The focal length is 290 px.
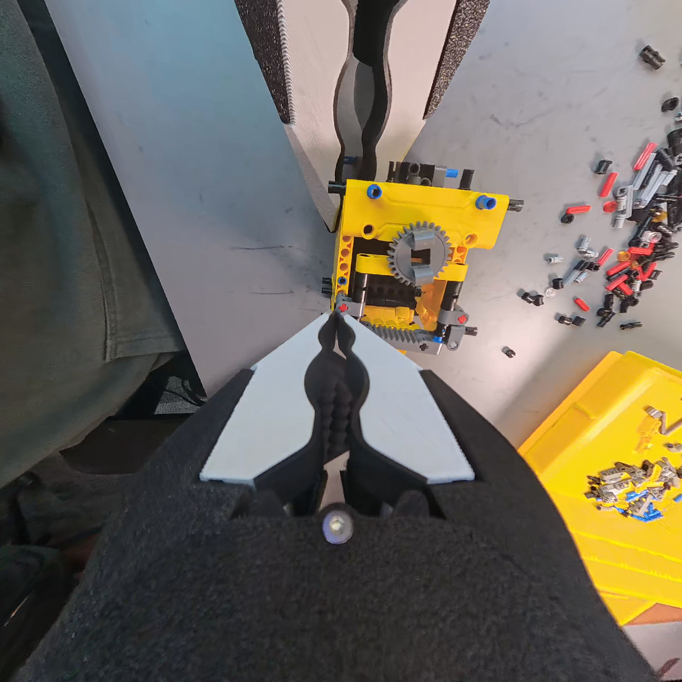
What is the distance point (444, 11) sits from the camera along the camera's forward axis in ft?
0.342

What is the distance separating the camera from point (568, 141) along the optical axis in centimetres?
20.2

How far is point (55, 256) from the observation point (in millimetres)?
179

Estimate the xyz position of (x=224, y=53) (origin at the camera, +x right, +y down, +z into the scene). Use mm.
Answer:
(-71, -176, 175)

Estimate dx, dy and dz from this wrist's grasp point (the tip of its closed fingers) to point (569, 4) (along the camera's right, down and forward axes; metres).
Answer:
(0.137, -0.187, 0.018)

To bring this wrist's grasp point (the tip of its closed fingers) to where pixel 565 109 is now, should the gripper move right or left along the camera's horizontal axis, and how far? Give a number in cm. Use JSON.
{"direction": "right", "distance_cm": 15.2}

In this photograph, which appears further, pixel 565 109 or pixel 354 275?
pixel 565 109

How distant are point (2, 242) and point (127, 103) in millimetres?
113

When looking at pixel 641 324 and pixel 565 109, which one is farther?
pixel 641 324

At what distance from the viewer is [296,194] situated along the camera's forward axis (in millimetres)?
211

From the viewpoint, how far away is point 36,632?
3.262 ft

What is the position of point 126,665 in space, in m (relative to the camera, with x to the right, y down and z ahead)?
(-0.028, 0.042, 0.038)

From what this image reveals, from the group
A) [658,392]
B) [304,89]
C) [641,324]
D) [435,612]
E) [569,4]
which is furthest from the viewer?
[658,392]

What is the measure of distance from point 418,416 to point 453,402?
12 mm

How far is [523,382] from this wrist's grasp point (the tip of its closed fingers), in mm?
242

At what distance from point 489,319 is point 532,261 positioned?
0.189 ft

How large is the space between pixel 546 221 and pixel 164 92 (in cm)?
28.6

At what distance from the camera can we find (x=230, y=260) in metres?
0.230

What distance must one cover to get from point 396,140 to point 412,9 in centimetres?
4.1

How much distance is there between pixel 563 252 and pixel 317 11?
0.241 meters

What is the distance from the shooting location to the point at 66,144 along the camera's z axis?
0.553ft

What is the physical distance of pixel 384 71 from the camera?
0.374ft

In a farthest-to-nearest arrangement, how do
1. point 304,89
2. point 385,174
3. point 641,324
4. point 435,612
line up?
point 641,324 → point 385,174 → point 304,89 → point 435,612

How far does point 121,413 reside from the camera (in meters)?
0.389

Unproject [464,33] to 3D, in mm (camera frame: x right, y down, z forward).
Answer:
(48, -119, 111)

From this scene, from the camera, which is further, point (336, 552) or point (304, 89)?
point (304, 89)

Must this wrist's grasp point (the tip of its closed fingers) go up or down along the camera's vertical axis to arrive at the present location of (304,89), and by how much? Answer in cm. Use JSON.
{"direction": "up", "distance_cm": 8.3}
